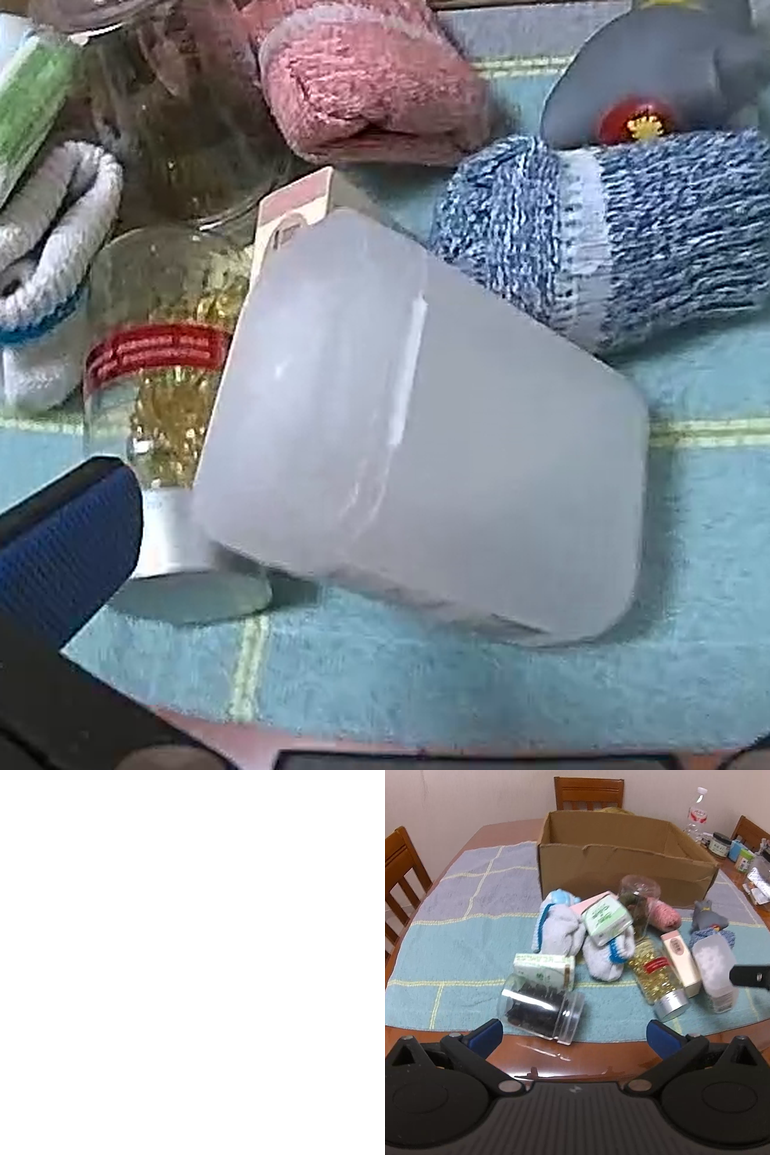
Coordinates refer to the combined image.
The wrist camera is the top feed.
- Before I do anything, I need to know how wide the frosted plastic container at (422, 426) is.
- Roughly 6 cm.
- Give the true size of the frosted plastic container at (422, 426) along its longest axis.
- Around 9 cm long.
